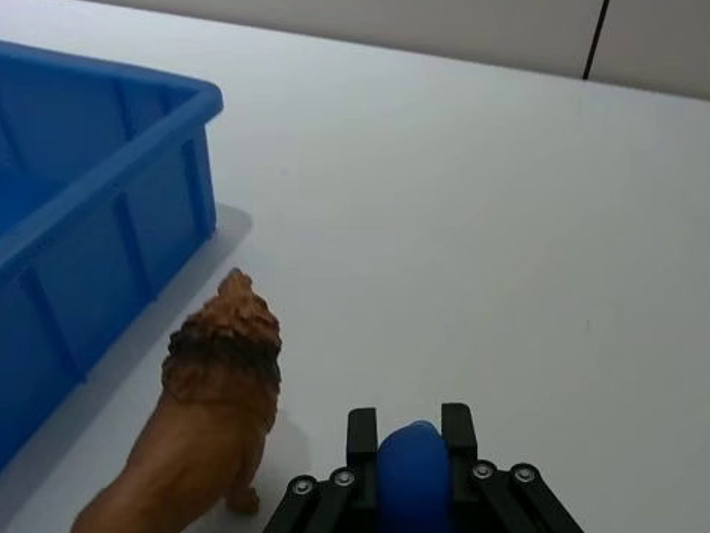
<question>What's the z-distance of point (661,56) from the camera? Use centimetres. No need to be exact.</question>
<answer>Roughly 45 cm.</answer>
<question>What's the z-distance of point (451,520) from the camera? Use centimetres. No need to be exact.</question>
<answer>Roughly 14 cm.</answer>
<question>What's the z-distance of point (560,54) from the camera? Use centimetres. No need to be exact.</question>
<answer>Roughly 47 cm.</answer>
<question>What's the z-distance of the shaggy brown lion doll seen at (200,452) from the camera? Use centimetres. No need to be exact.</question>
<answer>Roughly 15 cm.</answer>
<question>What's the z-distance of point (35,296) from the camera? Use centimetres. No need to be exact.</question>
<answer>Roughly 19 cm.</answer>
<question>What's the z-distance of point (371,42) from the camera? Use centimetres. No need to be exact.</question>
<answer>Roughly 51 cm.</answer>
